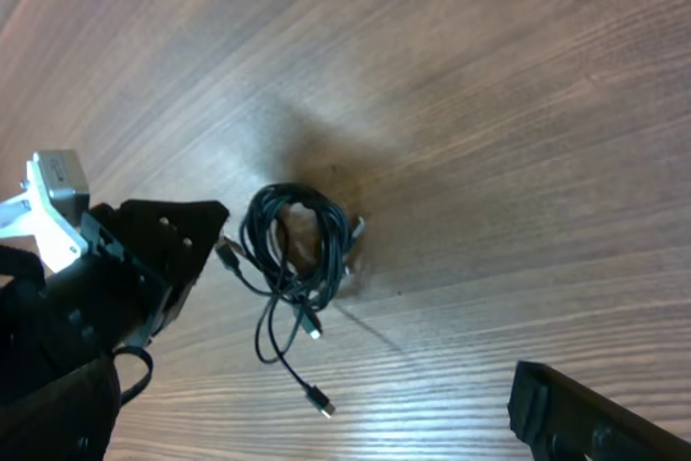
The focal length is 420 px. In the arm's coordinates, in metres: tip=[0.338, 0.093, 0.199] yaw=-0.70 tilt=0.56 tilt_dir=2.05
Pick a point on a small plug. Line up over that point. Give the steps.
Small plug: at (316, 397)
Going straight down, the gripper lands at: (484, 222)
Gap right in the picture: about -0.127 m
Gap up in the picture: about -0.175 m
Picture right, in the arm's axes = (cos(yaw), sin(yaw)) = (cos(-0.70), sin(-0.70)) = (0.765, -0.644)
Picture up, in the arm's axes = (-sin(yaw), cos(yaw)) = (0.644, 0.765)
Move = gap right * picture right + gap up * picture up = -0.127 * (0.765, -0.644) + (-0.175) * (0.644, 0.765) = (-0.210, -0.052) m
Goal = tip + move = (0.338, 0.093) + (-0.210, -0.052) = (0.128, 0.041) m
Length of the move = sqrt((-0.210)^2 + (-0.052)^2) = 0.216 m
Lined up to begin with (within 0.02 m)? 0.216 >= 0.02, so no
